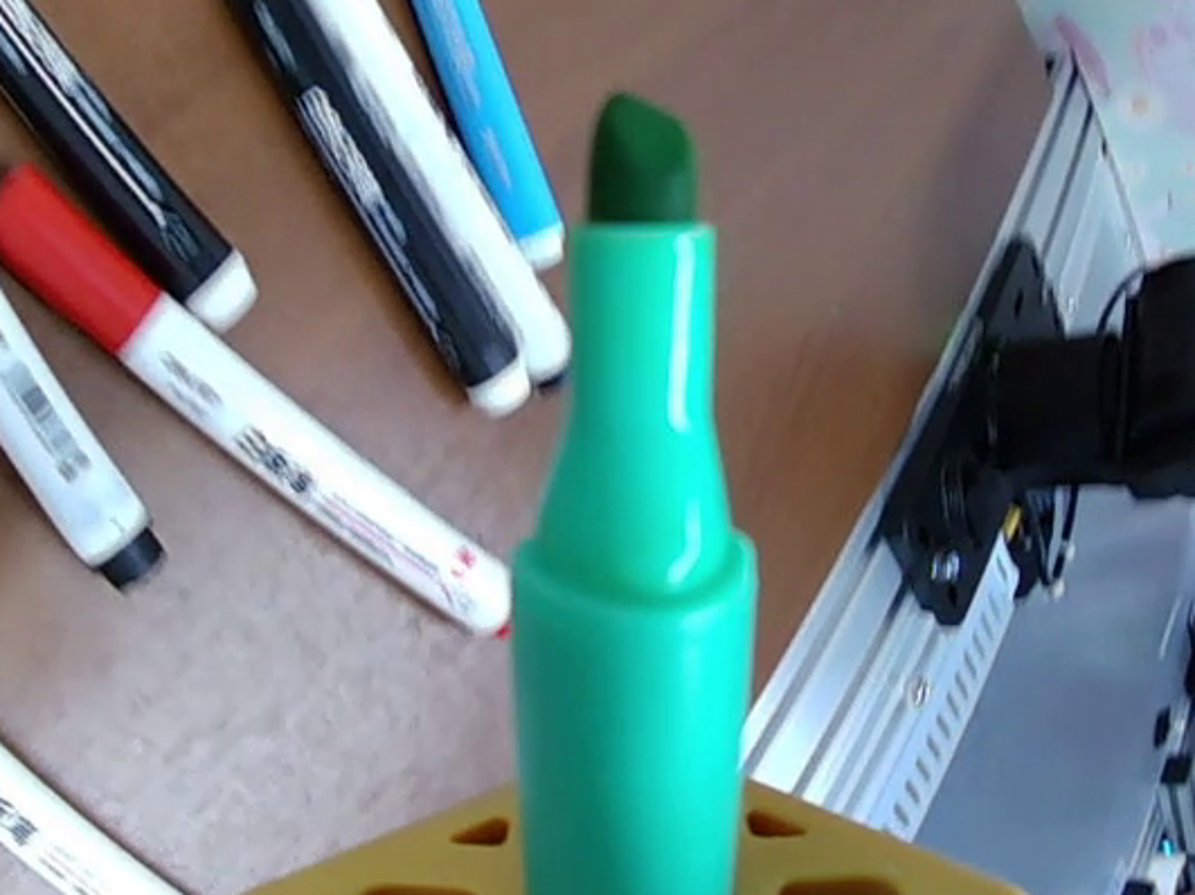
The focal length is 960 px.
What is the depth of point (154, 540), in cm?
15.3
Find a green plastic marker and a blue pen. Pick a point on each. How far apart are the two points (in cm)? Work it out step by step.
Green plastic marker: pixel (635, 579), depth ≈ 4.8 cm
Blue pen: pixel (471, 75), depth ≈ 21.7 cm
Difference across the image ≈ 8.3 cm
Depth difference = 21.7 − 4.8 = 16.9 cm
Total distance = √(difference across the image² + depth difference²) = √(8.3² + 16.9²) = 18.8 cm
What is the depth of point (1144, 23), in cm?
52.9
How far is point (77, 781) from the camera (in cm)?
14.3
